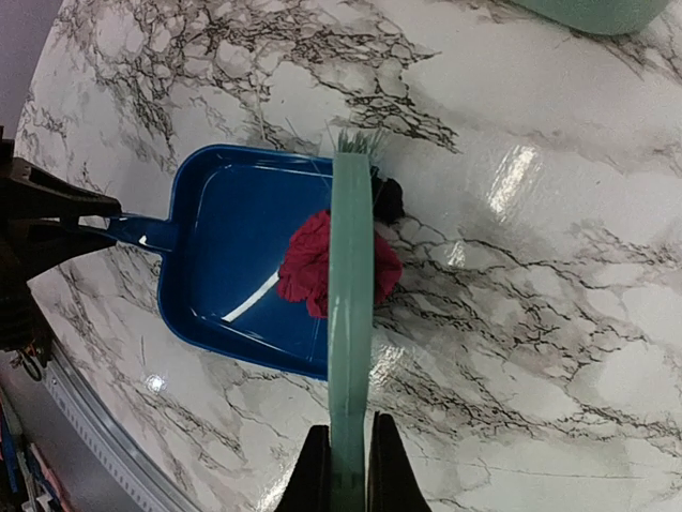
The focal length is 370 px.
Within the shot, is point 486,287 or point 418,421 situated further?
point 418,421

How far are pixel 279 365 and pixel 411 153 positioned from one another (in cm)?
14.3

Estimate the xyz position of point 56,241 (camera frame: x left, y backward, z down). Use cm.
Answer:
(15.6, -16.1, -0.8)

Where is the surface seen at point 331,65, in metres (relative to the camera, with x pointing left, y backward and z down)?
(0.005, -0.202, -0.114)

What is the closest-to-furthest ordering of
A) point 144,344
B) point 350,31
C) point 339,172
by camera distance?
1. point 339,172
2. point 350,31
3. point 144,344

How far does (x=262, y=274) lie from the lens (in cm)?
21.5

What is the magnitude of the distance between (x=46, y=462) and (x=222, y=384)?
0.60 m

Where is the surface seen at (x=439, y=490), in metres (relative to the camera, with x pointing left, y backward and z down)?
(-0.066, -0.204, 0.154)

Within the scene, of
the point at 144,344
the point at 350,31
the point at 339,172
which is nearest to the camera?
the point at 339,172

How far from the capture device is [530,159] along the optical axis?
17.0cm

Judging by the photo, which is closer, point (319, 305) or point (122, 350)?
point (319, 305)

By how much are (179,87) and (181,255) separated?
137mm

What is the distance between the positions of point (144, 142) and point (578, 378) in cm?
34.9

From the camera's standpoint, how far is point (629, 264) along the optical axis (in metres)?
0.15

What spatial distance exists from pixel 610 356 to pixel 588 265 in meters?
0.05

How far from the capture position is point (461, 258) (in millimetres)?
188

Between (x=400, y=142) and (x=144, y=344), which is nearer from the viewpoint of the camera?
(x=400, y=142)

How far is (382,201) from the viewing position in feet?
0.66

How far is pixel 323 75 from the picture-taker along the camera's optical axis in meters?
0.20

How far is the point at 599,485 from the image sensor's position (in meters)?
0.17

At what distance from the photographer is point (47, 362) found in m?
0.38

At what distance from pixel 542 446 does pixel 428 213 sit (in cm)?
15.6

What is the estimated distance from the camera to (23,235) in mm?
142
